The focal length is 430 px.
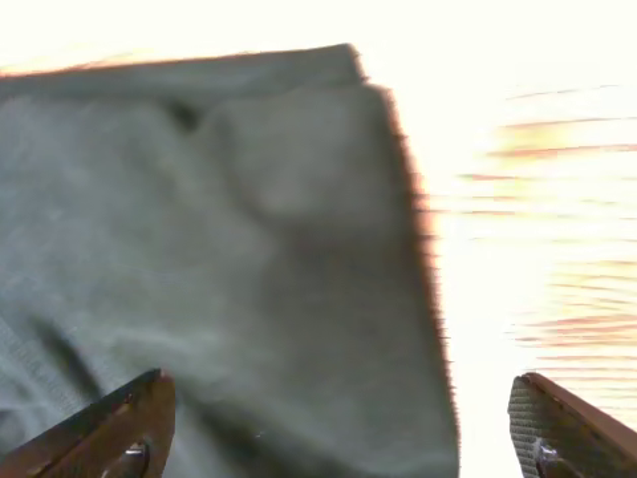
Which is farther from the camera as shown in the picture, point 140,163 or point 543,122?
point 140,163

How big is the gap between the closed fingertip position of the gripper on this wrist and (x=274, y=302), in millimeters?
68

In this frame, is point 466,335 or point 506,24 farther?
point 466,335

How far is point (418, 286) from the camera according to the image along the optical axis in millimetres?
156

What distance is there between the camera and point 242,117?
0.501 feet

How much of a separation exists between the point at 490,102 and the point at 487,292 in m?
0.066

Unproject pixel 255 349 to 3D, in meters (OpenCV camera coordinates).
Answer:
(-0.024, 0.042, 0.165)

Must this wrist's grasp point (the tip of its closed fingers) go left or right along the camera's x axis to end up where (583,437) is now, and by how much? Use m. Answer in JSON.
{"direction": "right", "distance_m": 0.037}

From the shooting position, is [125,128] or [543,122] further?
[125,128]

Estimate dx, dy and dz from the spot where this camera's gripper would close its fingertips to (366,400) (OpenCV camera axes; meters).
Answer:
(0.014, 0.028, 0.072)

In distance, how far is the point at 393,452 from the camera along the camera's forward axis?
0.560 feet

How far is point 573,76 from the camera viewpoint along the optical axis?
0.124m

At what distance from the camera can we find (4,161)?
16.8 cm

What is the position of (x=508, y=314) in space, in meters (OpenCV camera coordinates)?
(0.070, 0.027, 0.154)

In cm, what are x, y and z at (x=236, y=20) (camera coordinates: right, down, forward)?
(-2.8, -7.6, 15.0)

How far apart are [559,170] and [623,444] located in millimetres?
97

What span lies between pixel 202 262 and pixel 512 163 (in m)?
0.113

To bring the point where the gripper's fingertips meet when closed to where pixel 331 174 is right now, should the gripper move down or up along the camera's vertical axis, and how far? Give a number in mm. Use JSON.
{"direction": "up", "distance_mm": 56}

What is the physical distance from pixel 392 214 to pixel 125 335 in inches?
4.50

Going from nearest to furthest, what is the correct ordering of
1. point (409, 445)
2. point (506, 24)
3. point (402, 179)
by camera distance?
point (506, 24), point (402, 179), point (409, 445)

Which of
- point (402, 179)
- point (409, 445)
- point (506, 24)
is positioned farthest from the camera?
point (409, 445)

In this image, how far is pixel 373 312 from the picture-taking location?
0.520 feet

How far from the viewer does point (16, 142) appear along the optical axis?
16.7 centimetres

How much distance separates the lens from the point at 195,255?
159 mm

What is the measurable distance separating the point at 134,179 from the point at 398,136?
0.095 meters

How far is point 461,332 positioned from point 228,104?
0.396ft

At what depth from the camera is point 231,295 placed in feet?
0.525
